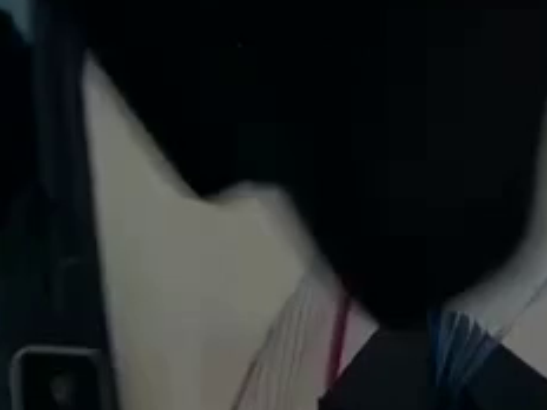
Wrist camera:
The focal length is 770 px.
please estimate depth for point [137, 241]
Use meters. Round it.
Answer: 0.28 meters.
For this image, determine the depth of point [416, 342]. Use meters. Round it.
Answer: 0.09 meters.
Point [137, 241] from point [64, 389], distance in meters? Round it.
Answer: 0.06 meters.
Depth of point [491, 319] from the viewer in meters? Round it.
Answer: 0.24 meters.
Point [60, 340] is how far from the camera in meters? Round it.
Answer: 0.27 meters.
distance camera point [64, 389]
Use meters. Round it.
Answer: 0.24 meters.
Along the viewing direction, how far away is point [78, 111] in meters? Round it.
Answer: 0.30 meters.
